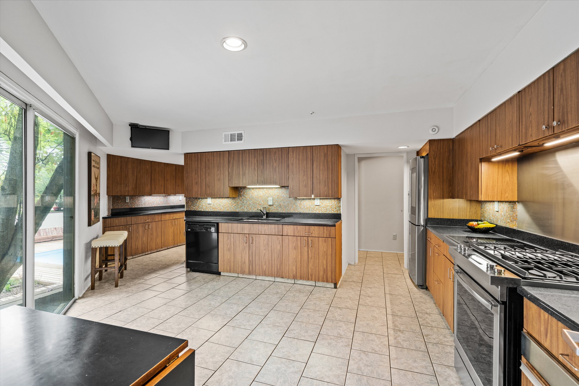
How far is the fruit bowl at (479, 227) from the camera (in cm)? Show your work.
Opposite edges: (466, 225), (496, 225)
Actual size: about 32.9 cm
Size in the image = 496 - 466 = 30 px
Focal length: about 260 px
Distance = focal length * actual size / size in the image = 260 * 32.9 / 30 = 285.1 cm
